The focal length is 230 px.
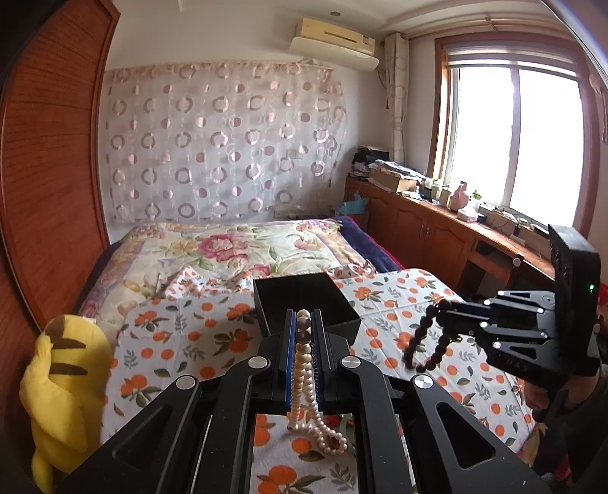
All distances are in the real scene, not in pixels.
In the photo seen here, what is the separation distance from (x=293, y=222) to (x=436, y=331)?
1265mm

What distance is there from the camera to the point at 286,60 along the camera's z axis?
1.551 m

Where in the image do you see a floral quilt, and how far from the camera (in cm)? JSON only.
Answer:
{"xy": [236, 247], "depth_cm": 115.9}

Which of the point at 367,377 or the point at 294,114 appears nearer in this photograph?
the point at 367,377

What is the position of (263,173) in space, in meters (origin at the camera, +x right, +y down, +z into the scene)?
(-0.374, -0.781, 2.025)

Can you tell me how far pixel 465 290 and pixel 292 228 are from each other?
1277 mm

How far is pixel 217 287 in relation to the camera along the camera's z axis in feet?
2.712

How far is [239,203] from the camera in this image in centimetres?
207.3

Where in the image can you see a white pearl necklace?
(304, 365)

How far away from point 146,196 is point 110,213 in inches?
16.55

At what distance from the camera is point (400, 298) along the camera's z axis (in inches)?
17.47

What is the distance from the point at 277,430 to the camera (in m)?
0.205

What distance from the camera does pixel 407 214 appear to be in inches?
64.43

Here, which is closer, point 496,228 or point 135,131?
point 496,228

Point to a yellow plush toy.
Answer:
(61,380)

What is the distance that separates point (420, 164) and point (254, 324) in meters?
2.156

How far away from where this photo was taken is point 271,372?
0.254 feet

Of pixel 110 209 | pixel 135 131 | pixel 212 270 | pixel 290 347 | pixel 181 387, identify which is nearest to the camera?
pixel 181 387

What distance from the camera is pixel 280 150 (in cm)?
196.8

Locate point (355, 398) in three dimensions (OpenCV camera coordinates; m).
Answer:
(0.017, 0.045, 0.065)
